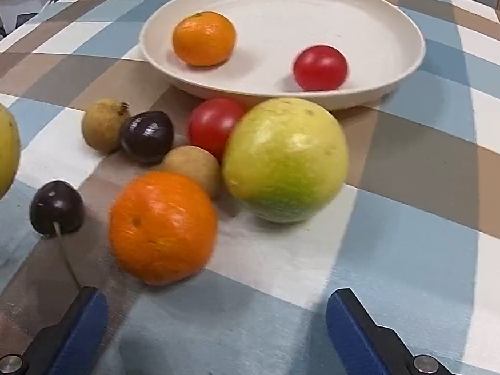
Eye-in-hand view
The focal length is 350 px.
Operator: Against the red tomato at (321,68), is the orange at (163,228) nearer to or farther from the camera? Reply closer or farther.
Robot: Closer.
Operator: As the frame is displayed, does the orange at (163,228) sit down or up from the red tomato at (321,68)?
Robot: Down.
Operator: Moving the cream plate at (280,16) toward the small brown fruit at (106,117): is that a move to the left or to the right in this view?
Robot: Left.
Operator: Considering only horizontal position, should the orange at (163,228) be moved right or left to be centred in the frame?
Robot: Right.
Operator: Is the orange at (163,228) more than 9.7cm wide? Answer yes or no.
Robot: No.
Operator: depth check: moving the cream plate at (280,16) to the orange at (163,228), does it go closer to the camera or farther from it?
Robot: Closer.
